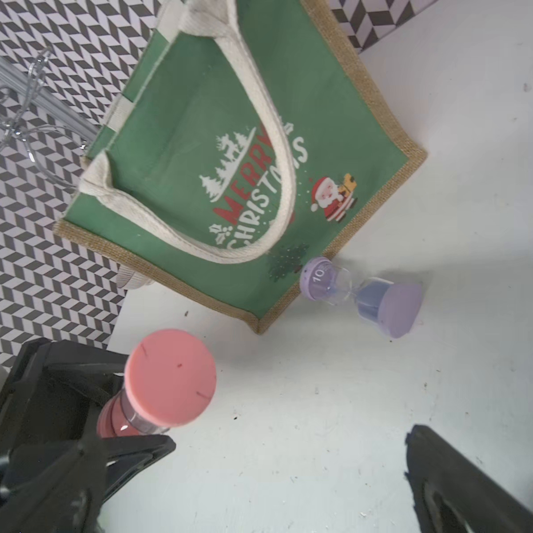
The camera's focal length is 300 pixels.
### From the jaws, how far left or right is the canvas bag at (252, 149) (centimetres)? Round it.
right by 1cm

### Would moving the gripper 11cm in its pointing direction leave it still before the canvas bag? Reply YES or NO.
YES

